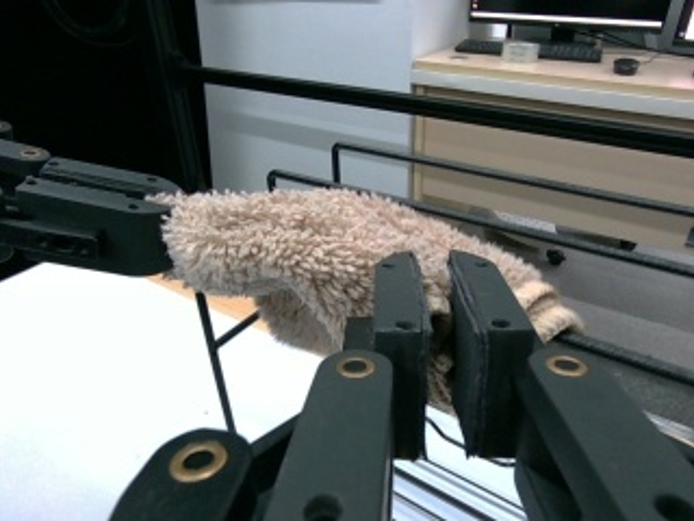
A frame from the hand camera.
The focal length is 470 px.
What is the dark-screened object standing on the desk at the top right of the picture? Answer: A computer monitor
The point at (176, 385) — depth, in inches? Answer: approximately 18.7 in
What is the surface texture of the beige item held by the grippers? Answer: It has a fluffy, shaggy texture made of many short tufts.
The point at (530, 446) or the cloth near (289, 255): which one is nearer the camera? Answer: the point at (530, 446)
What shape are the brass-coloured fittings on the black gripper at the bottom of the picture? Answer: They are ring-shaped, with a round hole in the middle.
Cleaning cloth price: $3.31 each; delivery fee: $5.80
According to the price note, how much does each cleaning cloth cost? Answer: Each cleaning cloth costs $3.31.
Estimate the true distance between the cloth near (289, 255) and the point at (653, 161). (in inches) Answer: approximately 51.0 in
